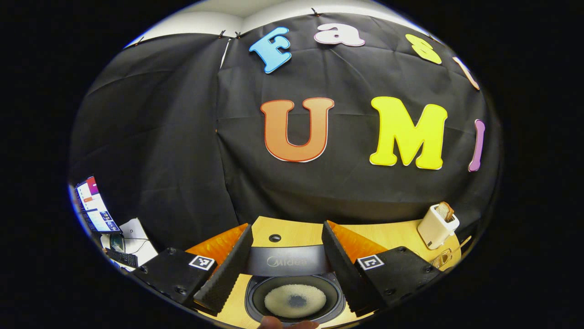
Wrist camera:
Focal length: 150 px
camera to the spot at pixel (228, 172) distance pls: 752 mm.
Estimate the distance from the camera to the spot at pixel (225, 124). 671 mm.
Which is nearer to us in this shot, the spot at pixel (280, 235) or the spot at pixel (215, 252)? The spot at pixel (215, 252).
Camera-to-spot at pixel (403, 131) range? 379 mm.
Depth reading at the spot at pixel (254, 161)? 668 mm.
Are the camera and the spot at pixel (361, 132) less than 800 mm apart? Yes.
